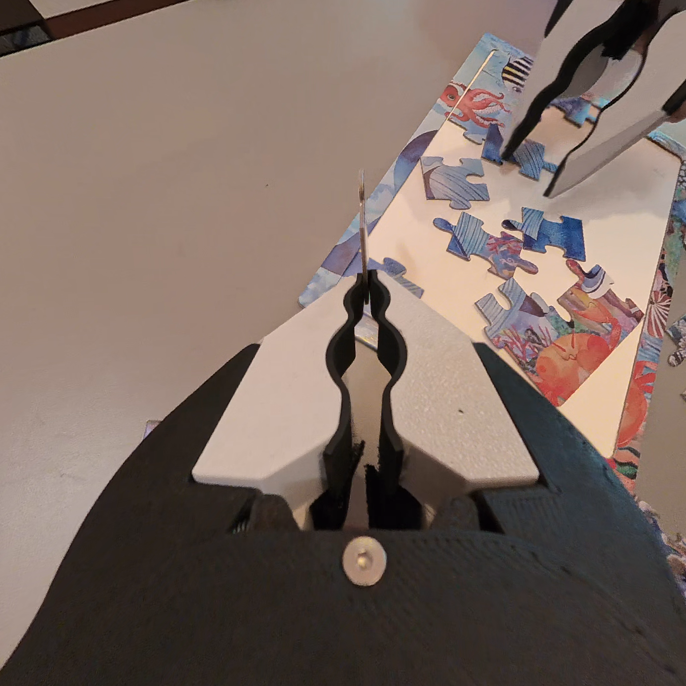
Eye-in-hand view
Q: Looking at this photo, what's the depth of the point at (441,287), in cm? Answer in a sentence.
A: The depth of the point at (441,287) is 21.6 cm.
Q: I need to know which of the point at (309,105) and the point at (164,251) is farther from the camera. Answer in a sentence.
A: Of the point at (309,105) and the point at (164,251), the one farther from the camera is the point at (309,105).
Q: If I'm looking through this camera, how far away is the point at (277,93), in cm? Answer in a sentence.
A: The point at (277,93) is at a depth of 23.7 cm.
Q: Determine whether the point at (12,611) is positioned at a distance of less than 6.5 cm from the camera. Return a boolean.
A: false
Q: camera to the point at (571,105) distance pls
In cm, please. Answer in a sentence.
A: The estimated depth of the point at (571,105) from the camera is 27.0 cm.
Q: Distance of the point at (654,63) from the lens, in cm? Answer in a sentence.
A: Measured from the camera, the point at (654,63) is 14.9 cm away.
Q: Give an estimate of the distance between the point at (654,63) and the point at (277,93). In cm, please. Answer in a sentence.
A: As the crow flies, the point at (654,63) to the point at (277,93) is 21.6 cm.
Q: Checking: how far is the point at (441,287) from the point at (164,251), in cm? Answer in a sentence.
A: Going straight from the point at (441,287) to the point at (164,251) covers 16.1 cm.
